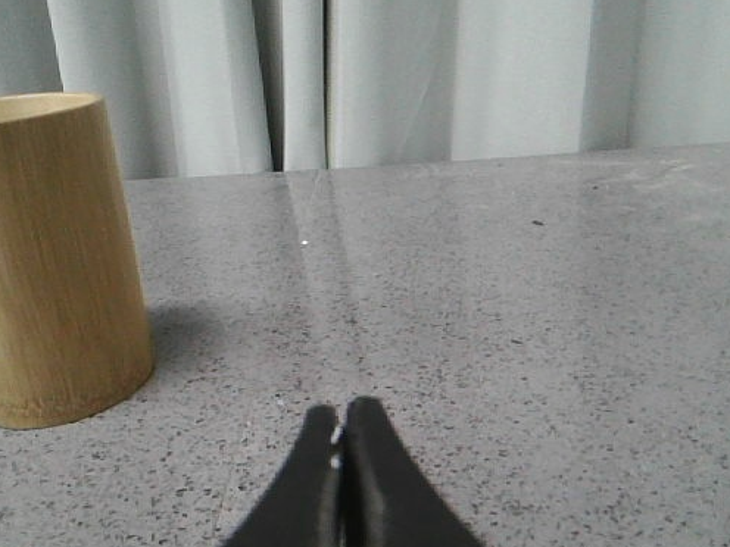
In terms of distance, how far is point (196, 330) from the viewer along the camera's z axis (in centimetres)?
38.4

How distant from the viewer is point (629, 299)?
1.266ft

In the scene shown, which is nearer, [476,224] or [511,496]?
[511,496]

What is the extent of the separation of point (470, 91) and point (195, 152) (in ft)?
0.89

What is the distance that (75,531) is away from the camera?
24.7cm

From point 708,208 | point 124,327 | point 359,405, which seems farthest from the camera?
point 708,208

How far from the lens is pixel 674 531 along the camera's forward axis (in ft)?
0.76

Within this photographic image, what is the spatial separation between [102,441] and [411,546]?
0.25 metres

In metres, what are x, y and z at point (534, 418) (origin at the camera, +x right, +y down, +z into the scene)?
(0.067, 0.057, 0.291)

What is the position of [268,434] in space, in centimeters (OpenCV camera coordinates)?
(-3.9, 6.5, 29.2)

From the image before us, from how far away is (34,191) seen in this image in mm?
270

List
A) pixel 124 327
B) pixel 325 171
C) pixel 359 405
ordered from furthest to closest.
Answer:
1. pixel 325 171
2. pixel 124 327
3. pixel 359 405

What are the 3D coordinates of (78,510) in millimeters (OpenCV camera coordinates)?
(-101, 84, 256)

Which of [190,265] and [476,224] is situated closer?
[190,265]

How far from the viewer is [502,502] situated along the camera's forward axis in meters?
0.25

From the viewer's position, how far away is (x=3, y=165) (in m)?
0.26

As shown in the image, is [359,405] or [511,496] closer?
[359,405]

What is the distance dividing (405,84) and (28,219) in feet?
1.51

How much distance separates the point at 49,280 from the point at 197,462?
0.303 ft

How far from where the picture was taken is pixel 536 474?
260 millimetres

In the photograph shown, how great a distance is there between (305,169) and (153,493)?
459 millimetres

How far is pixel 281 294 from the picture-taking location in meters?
0.42

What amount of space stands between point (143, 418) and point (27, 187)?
0.11m
